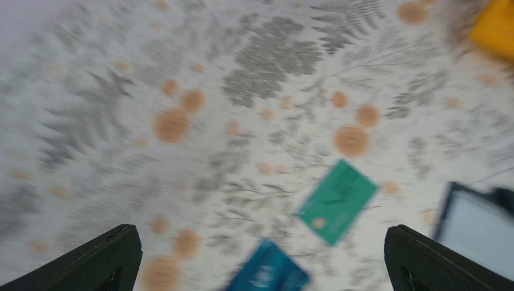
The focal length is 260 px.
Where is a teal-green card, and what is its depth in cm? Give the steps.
Location: (333, 206)
Opposite edges: (313, 230), (359, 173)
Span in the image = sqrt((359 - 313)**2 + (230 - 173)**2) = 73 px
Physical span ~ 8.3 cm
Depth = focal length * physical span / span in the image = 260 * 8.3 / 73 = 29.6 cm
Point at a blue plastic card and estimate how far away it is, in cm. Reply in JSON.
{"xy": [270, 272], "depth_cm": 26.8}
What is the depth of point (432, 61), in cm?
33.7
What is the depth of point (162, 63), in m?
0.359
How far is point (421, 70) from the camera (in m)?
0.334
